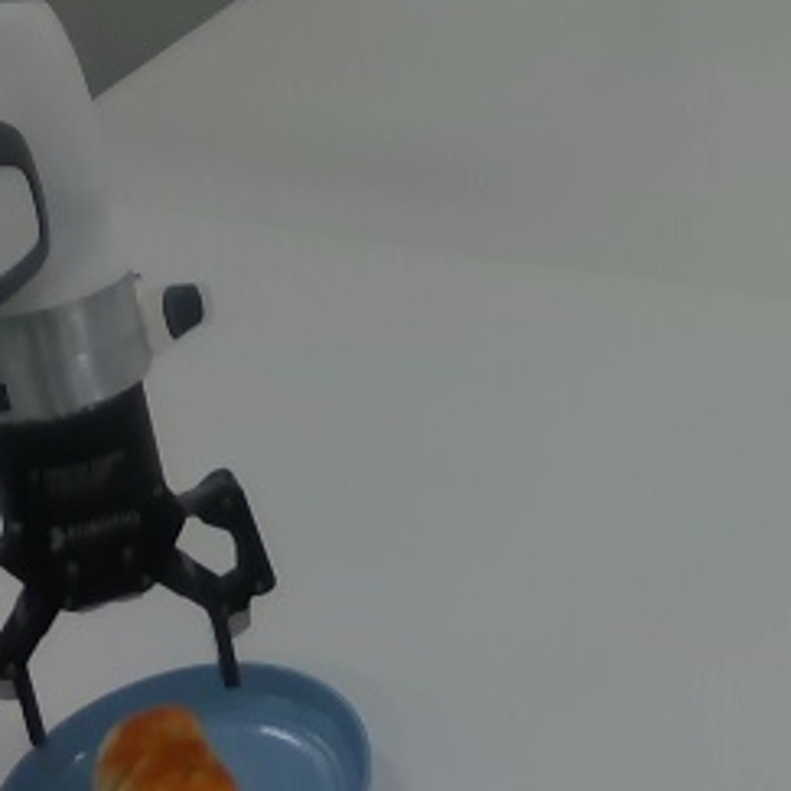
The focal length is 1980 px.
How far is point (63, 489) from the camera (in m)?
0.878
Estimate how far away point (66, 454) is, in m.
0.874
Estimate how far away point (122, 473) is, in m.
0.889
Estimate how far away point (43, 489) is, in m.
0.878
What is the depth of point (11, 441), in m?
0.872
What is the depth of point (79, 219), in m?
0.852
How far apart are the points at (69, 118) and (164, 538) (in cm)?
20.6
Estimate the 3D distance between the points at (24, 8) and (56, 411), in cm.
17.6
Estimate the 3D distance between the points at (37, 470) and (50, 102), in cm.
16.4
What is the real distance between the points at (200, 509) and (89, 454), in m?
0.075
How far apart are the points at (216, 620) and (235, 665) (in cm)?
2.7
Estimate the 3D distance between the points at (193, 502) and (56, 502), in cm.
7.4
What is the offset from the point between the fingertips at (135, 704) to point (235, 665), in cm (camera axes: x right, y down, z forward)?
4.8, -1.8, 0.5
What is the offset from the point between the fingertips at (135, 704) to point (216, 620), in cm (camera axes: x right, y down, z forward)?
4.1, -4.2, -0.7
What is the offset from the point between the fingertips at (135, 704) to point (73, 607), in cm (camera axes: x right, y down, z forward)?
-2.0, -5.2, -3.7
